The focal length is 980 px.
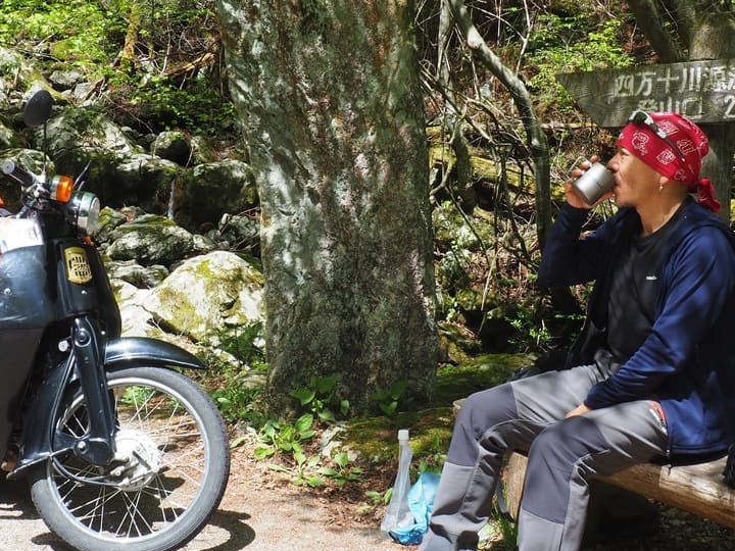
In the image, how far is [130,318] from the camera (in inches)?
341

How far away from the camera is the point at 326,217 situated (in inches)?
211

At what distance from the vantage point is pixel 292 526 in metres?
4.26

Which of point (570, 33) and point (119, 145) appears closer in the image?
point (570, 33)

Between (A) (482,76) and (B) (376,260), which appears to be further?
(A) (482,76)

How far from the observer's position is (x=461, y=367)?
24.5 feet

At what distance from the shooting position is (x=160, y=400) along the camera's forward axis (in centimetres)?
396

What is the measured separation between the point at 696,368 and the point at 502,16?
10749 millimetres

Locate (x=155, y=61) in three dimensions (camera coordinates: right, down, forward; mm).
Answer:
(-3452, -3485, 15785)

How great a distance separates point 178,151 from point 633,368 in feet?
42.3

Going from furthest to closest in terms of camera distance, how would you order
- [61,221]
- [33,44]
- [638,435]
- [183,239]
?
[33,44]
[183,239]
[61,221]
[638,435]

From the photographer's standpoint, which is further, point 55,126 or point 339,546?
point 55,126

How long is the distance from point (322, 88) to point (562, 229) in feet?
6.59

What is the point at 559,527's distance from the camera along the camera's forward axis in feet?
10.2

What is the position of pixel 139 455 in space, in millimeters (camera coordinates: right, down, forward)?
(-874, 689, 3752)

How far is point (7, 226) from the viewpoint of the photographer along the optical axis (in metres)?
3.83

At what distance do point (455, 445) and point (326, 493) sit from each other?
4.58 ft

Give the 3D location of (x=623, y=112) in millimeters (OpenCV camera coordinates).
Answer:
(1140, -727, 4346)

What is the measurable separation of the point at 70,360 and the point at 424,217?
2323 millimetres

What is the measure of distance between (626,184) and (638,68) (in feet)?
3.29

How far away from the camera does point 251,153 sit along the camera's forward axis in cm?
539

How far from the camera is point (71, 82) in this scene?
57.1 feet

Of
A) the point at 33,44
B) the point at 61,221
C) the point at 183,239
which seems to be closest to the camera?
the point at 61,221
